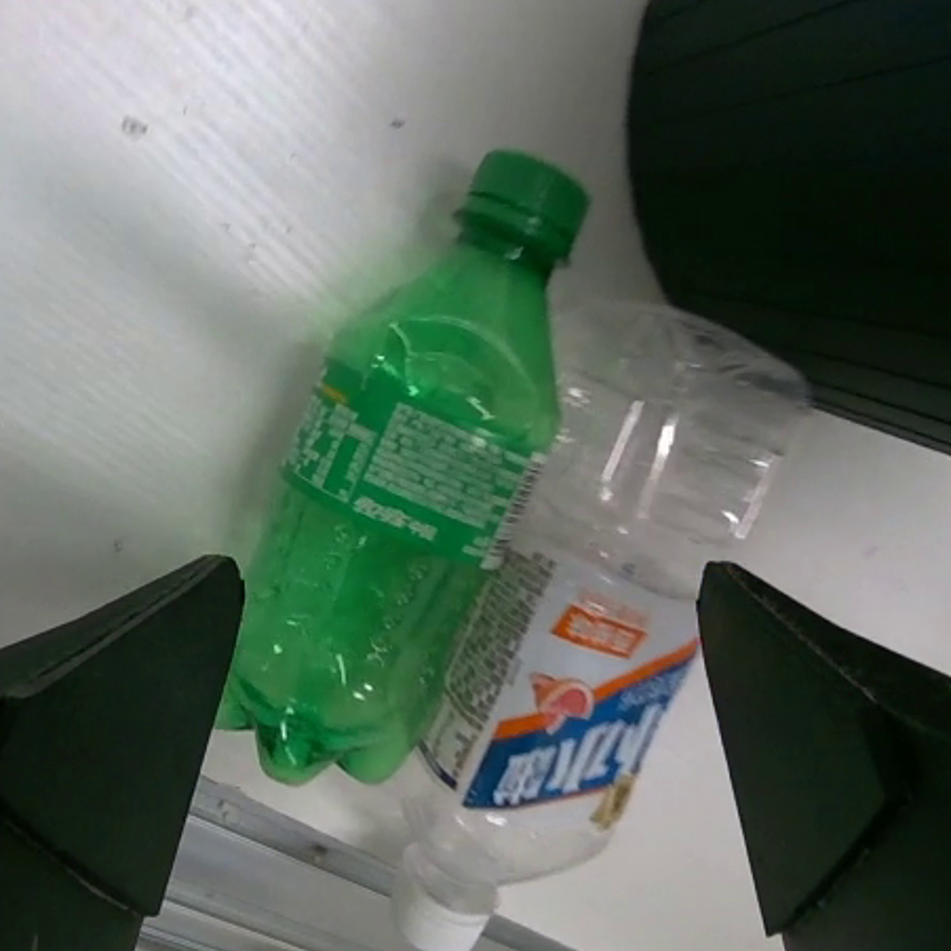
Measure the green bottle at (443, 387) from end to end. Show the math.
Real span ≈ 16.0 cm
Opposite edges: (273, 775), (543, 163)
Span in pixels = √((543 - 273)² + (775 - 163)²) = 669 px
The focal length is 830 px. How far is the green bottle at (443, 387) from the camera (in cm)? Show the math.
Depth = focal length · real span / span in pixels = 830 · 16.0 / 669 = 19.9 cm
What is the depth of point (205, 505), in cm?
22.5
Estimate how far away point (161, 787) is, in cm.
11.7
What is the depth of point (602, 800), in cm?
22.6
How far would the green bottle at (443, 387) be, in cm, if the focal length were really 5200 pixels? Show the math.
Depth = focal length · real span / span in pixels = 5200 · 16.0 / 669 = 124.4 cm
